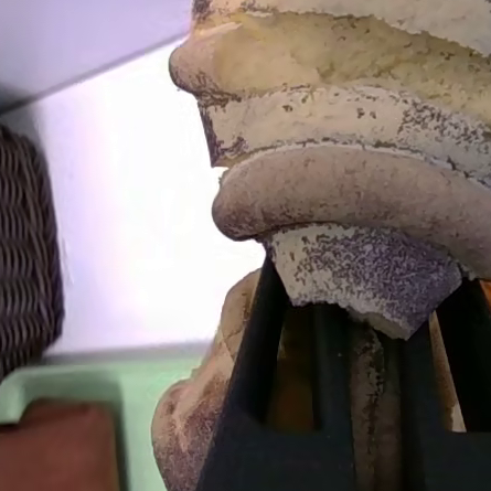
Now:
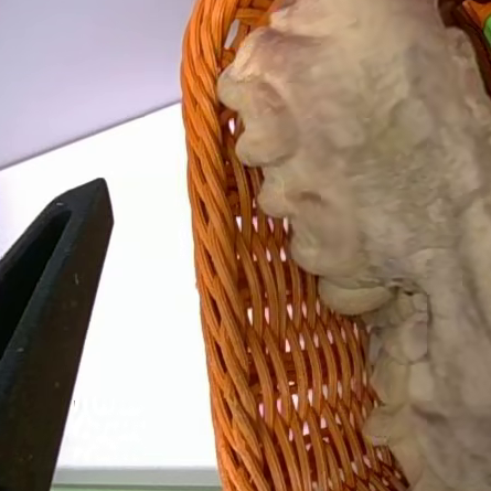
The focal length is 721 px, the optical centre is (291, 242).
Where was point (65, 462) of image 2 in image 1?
[133, 343]
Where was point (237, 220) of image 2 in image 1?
hidden
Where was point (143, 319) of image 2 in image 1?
[204, 211]
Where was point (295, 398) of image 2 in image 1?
hidden
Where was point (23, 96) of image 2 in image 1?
[101, 6]
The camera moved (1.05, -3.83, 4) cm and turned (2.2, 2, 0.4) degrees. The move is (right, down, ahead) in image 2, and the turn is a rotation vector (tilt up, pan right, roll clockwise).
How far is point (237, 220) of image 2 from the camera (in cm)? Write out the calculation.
Same point in image 1: hidden, so can't triangulate
Depth by eye: about 20.8 cm
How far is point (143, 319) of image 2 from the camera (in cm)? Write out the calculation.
Same point in image 1: (204, 211)
Lens distortion: small
Without the rotation = (204, 211) rotated by (-2.2, -2, -0.4) degrees = (178, 239)
Parallax in y = 239 - 319 = -80 px
Pixels from centre = 239 - 242 = -3 px
Depth = (focal length * move down - pixels from centre * move ahead) / parallax = (721 * (-3.83) - (-3) * 4) / (-80) = (-2761.43 - (-12)) / (-80) = -2749.43 / (-80) = 34.4 cm
